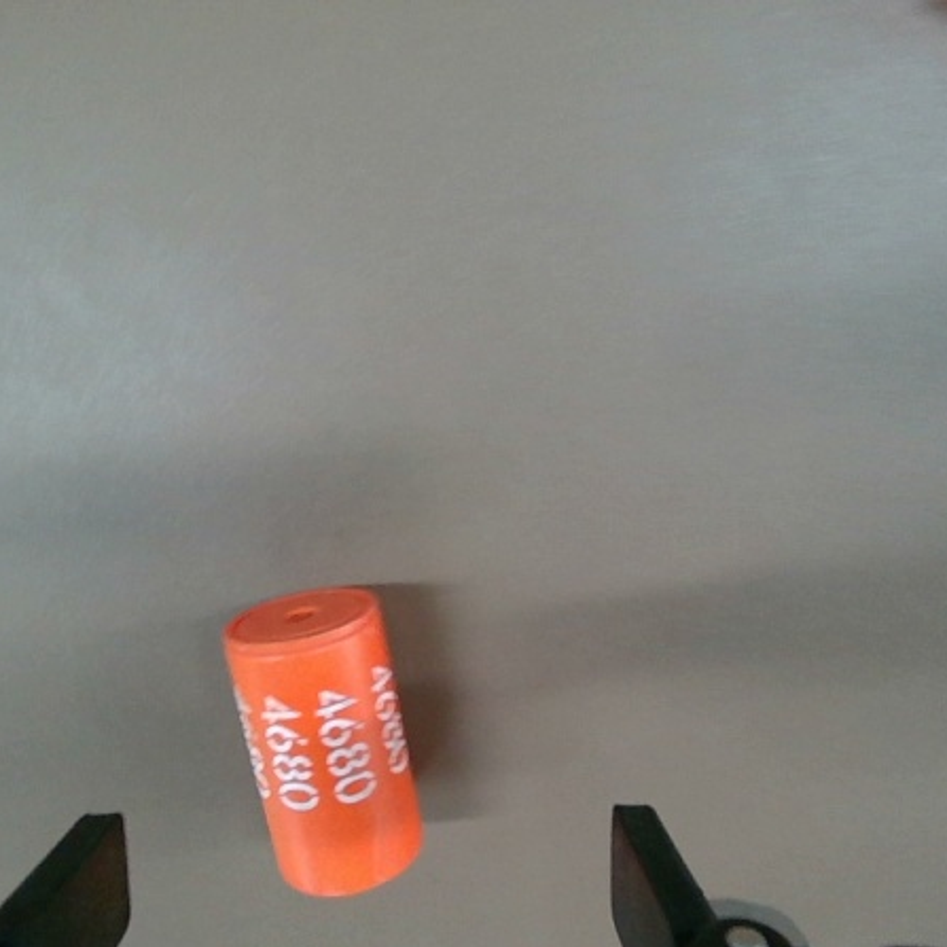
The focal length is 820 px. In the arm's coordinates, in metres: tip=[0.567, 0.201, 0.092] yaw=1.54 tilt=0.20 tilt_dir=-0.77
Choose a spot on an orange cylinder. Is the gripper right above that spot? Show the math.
Orange cylinder: at (327, 740)
Spot straight below the gripper: (436, 638)
Offset right in the image ≈ -0.025 m
Offset up in the image ≈ -0.012 m
Image right, in the arm's axes = (cos(yaw), sin(yaw)) = (cos(1.54), sin(1.54)) = (0.031, 1.000)
Image up, in the arm's axes = (-sin(yaw), cos(yaw)) = (-1.000, 0.031)
Move = offset right × image right + offset up × image up = -0.025 × (0.031, 1.000) + (-0.012) × (-1.000, 0.031) = (0.011, -0.025) m
Target = tip + move = (0.567, 0.201) + (0.011, -0.025) = (0.578, 0.176) m
Length of the move = √(0.011² + (-0.025)²) = 0.027 m
Lined up (within 0.02 m)? 0.027 ≥ 0.02, so no
